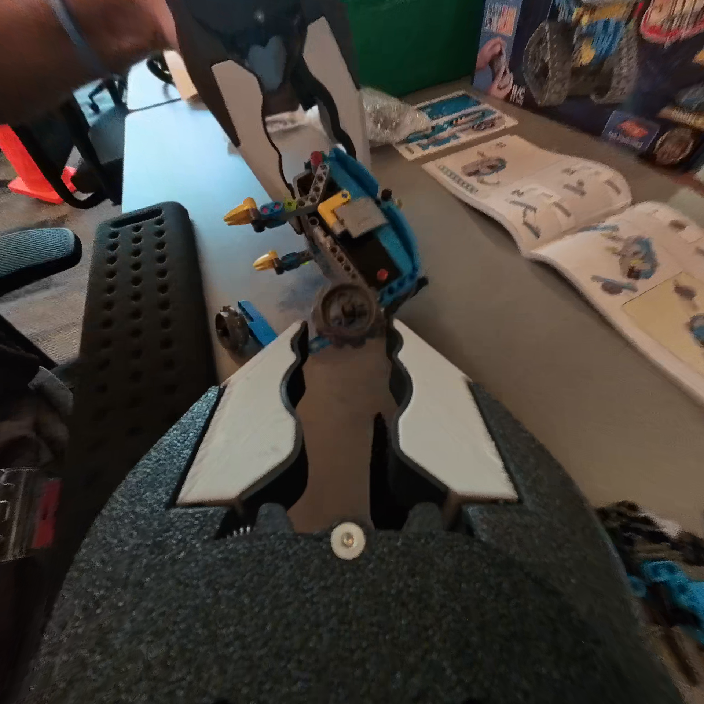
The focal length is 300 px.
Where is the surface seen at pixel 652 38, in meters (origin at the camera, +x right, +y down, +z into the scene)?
(0.287, -0.300, 0.283)

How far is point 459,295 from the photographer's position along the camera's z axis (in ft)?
0.854

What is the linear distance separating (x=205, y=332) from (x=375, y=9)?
45.7 cm

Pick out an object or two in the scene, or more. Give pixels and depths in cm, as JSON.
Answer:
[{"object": "sheet", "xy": [453, 121], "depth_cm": 41.8}, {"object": "box", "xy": [594, 68], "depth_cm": 33.0}]

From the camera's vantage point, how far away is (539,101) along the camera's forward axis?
0.395m

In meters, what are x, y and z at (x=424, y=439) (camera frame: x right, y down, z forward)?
(0.018, 0.022, 0.075)

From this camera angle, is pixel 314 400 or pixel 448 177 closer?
pixel 314 400

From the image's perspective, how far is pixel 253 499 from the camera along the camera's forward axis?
0.063 m

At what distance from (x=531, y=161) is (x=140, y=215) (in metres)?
0.448

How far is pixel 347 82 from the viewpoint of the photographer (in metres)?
0.192

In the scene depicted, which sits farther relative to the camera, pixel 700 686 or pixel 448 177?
pixel 448 177

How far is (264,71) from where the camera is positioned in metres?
0.203

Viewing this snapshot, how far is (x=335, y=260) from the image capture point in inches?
7.60

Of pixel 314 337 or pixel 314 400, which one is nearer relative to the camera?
pixel 314 400

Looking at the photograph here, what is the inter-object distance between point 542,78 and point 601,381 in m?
0.412

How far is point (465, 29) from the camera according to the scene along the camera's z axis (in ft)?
1.413

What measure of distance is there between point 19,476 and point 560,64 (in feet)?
2.293

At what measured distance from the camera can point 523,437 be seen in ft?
0.247
